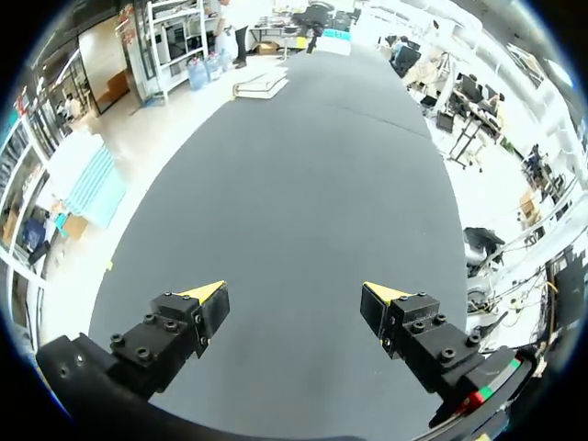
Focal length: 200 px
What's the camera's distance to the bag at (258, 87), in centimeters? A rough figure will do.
About 51 centimeters.
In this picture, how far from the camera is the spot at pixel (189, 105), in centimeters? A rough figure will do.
About 214 centimeters.
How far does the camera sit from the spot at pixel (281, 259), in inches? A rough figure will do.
About 11 inches.
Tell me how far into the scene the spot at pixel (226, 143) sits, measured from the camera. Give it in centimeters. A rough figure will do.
About 41 centimeters.
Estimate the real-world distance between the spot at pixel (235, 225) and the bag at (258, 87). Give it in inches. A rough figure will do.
About 18 inches.
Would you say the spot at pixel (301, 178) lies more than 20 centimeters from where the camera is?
Yes.
